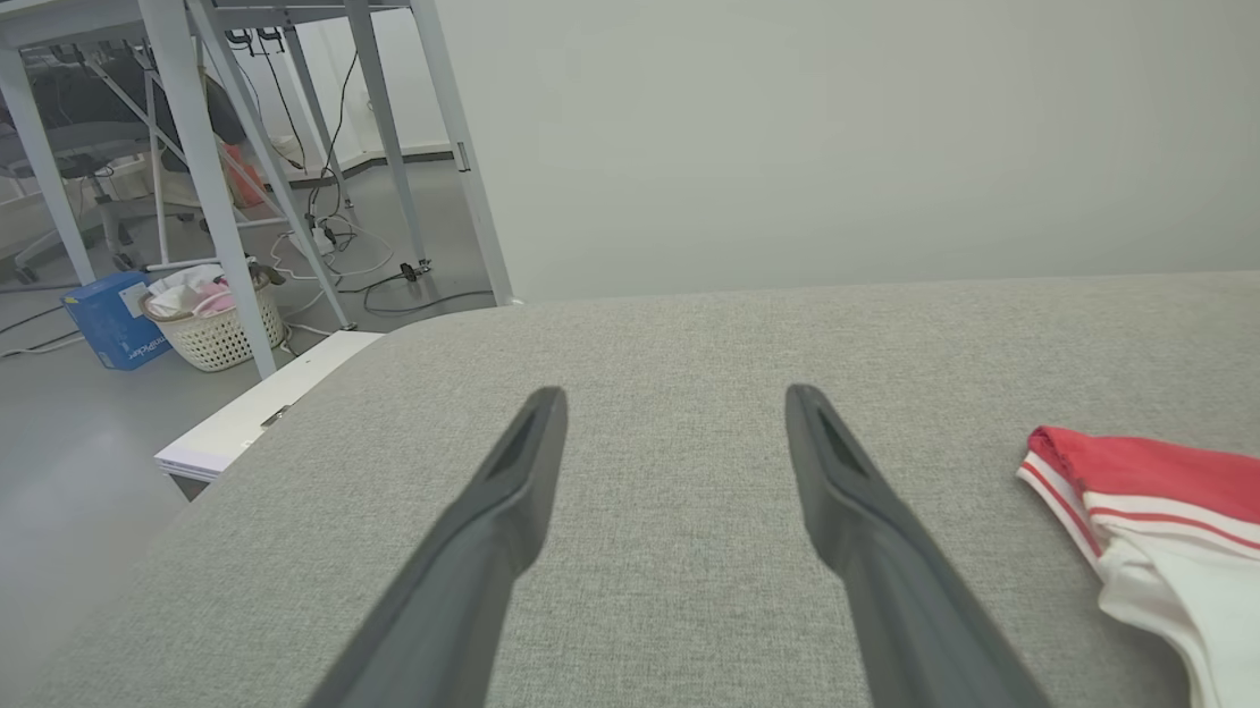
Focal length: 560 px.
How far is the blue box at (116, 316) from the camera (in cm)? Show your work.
Physical size ≈ 22.6 cm
Endpoints: (100, 279), (138, 366)
Apparent size = √((138 − 100)² + (366 − 279)²) = 95 px
Distance = focal length × physical size / apparent size = 560 × 22.6 / 95 = 133.2 cm
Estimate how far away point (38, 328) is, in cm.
178.6
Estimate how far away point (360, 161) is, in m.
2.85
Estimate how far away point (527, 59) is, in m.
0.61
